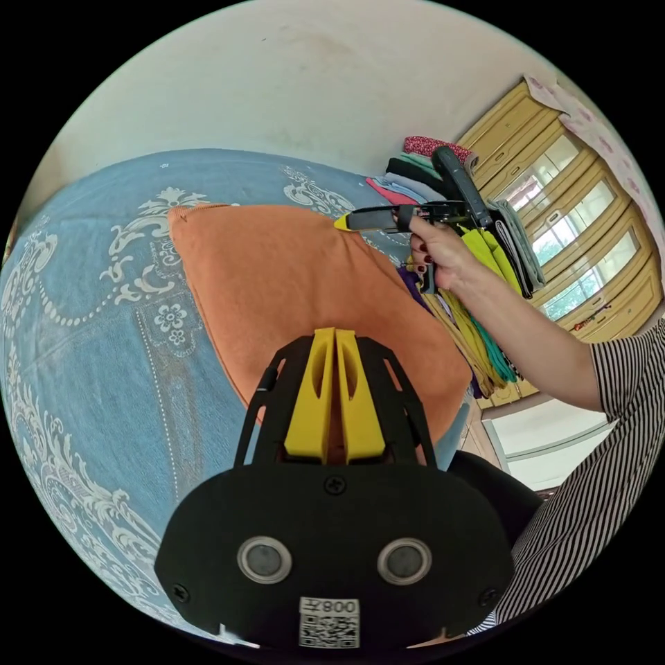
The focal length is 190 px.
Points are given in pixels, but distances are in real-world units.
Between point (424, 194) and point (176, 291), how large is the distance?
1.203 m

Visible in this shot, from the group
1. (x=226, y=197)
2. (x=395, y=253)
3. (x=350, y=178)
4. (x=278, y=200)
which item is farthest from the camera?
(x=350, y=178)

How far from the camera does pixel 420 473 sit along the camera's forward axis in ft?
0.161

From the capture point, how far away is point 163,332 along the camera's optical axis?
7.85 inches

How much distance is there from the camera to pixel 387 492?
0.045 m

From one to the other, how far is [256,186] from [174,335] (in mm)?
473

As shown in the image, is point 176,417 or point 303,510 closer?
point 303,510

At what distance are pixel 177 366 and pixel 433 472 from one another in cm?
27.2

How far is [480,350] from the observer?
450 mm

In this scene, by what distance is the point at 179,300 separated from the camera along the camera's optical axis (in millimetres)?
226

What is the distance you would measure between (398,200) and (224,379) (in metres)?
1.215

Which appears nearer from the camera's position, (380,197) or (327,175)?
(327,175)

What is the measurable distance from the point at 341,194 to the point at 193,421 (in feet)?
2.774

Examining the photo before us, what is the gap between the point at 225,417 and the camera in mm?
200

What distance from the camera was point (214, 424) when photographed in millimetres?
190

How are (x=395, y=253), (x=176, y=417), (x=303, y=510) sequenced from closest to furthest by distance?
(x=303, y=510), (x=176, y=417), (x=395, y=253)

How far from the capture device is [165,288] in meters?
0.221

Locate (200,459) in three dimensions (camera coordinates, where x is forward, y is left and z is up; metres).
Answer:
(0.164, 0.156, -0.137)

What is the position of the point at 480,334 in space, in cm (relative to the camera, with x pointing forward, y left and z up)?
(44.6, -39.3, 1.5)

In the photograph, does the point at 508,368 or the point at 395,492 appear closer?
the point at 395,492

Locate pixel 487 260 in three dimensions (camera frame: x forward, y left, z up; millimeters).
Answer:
(396, -397, 207)

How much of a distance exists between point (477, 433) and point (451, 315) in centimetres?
188.6

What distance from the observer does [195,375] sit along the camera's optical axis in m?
0.202
